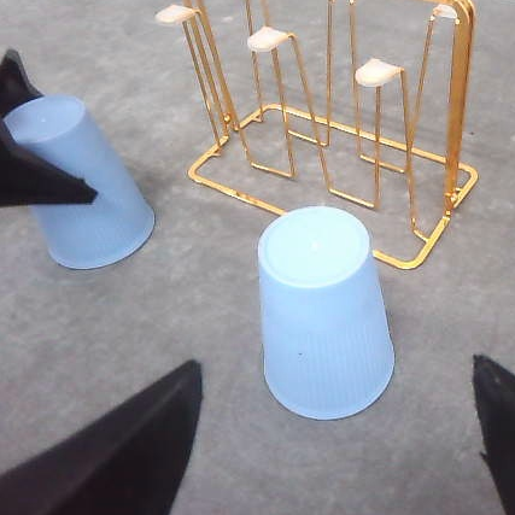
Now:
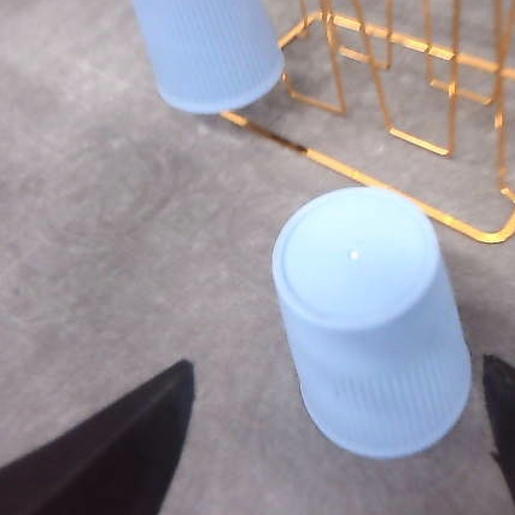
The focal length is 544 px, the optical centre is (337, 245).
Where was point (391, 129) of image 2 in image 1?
[330, 189]
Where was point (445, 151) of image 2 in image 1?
[372, 205]
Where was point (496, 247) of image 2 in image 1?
[410, 272]
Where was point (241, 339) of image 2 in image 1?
[215, 344]
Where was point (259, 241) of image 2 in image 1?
[227, 272]
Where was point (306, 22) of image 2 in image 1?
[262, 110]
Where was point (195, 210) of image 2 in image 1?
[172, 250]
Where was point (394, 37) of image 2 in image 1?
[332, 123]
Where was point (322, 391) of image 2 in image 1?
[288, 354]
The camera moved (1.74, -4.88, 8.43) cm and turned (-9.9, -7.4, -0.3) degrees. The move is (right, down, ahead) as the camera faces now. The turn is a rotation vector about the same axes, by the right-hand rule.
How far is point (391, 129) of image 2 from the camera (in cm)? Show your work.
Match in image 1: (330, 189)
Lens distortion: small
Corrected for the turn = (330, 189) rotated by (9.9, 7.4, 0.3) degrees = (402, 91)
Parallax in y = 91 - 129 = -38 px
Pixels from centre = 91 - 245 = -154 px
Depth = (focal length × move down - pixels from centre × move ahead) / parallax = (544 × (-4.88) - (-154) × 8.43) / (-38) = (-2654.72 - (-1298.22)) / (-38) = -1356.5 / (-38) = 35.7 cm
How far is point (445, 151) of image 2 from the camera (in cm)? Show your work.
Match in image 1: (372, 205)
Lens distortion: small
Corrected for the turn = (372, 205) rotated by (9.9, 7.4, 0.3) degrees = (446, 107)
Parallax in y = 107 - 151 = -44 px
Pixels from centre = 107 - 245 = -138 px
Depth = (focal length × move down - pixels from centre × move ahead) / parallax = (544 × (-4.88) - (-138) × 8.43) / (-44) = (-2654.72 - (-1163.34)) / (-44) = -1491.38 / (-44) = 33.9 cm
